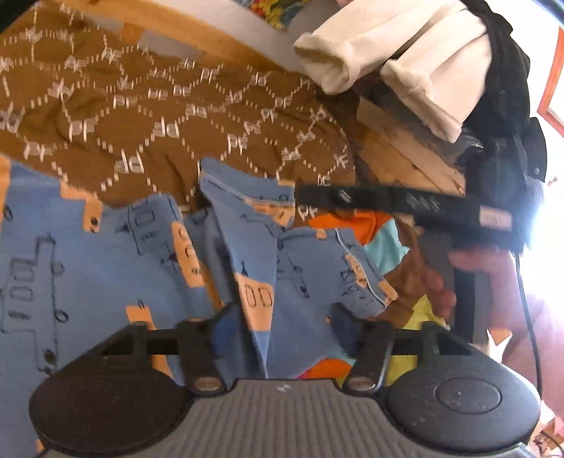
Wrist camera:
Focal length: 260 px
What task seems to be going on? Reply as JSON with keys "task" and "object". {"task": "handling or arranging fabric with grippers", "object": "blue patterned fabric"}
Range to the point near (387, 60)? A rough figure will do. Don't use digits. three hundred forty-one millimetres
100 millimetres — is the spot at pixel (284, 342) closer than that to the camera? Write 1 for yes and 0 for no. 0
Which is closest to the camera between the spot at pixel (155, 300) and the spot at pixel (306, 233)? the spot at pixel (155, 300)
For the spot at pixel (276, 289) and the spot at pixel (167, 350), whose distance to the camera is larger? the spot at pixel (276, 289)
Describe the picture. Dark gripper jaws at the bottom edge face blue patterned fabric with orange patches, with a brown patterned cloth behind it and a hand holding another black device on the right.
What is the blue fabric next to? The blue fabric is next to a brown cloth with a pale pattern.
